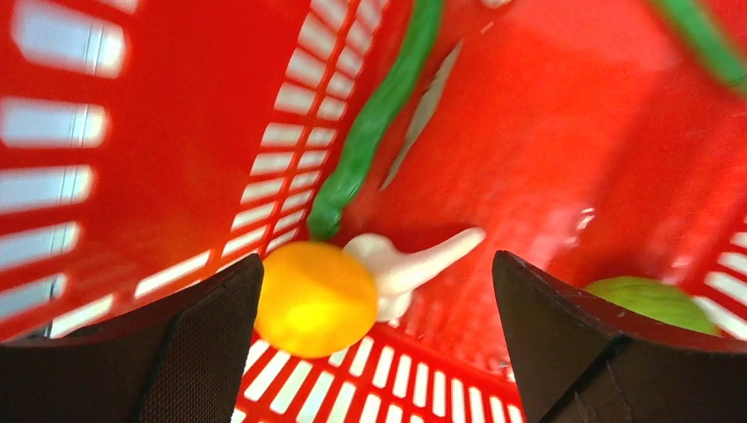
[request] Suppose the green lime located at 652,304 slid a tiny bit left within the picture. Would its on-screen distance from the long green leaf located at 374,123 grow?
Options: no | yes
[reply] no
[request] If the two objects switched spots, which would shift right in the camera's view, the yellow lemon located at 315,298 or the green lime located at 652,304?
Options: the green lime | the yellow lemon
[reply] the yellow lemon
